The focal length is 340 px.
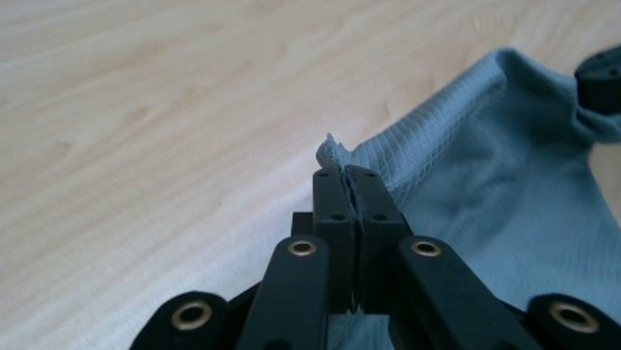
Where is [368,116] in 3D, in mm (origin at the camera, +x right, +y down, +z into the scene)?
(39, -40, 232)

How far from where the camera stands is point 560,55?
0.287 meters

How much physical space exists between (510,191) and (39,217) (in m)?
0.260

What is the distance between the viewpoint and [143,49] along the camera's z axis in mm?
266

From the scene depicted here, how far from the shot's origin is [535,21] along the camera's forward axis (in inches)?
12.64

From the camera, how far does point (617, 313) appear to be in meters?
0.158

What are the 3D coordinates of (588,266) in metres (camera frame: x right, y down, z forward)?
(0.143, 0.047, 0.173)

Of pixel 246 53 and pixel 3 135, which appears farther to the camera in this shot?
pixel 246 53

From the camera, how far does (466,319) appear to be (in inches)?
2.07

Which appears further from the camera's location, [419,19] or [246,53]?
[419,19]

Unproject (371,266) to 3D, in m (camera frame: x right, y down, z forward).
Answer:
(0.014, 0.021, 0.079)

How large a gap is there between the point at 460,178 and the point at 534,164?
0.170ft

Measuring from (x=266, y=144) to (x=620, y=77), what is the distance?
173 mm

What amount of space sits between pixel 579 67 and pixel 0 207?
0.297m

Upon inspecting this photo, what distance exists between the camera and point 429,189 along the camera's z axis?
19.3 centimetres

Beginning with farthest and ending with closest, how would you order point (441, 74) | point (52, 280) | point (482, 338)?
point (441, 74), point (52, 280), point (482, 338)

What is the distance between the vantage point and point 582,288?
166mm

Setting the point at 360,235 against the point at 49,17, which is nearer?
the point at 360,235

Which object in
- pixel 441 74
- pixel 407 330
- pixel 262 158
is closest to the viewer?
pixel 407 330

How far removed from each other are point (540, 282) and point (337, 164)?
129mm

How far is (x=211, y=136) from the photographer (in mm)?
215

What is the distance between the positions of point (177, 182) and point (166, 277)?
0.056m

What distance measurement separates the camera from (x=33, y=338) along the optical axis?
0.466 feet
